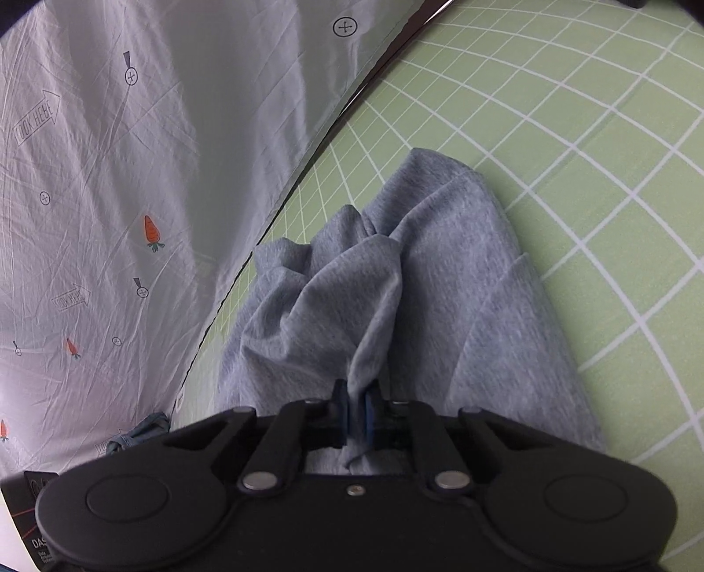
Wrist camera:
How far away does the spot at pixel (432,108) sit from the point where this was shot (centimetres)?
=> 25.0 cm
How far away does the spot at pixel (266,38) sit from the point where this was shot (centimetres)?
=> 29.2 cm
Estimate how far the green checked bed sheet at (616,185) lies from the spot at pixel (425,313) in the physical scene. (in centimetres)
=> 11.8 cm
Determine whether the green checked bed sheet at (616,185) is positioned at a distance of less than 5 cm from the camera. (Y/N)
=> N
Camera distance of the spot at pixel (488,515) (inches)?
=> 1.8 in
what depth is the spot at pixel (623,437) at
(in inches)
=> 3.4 in
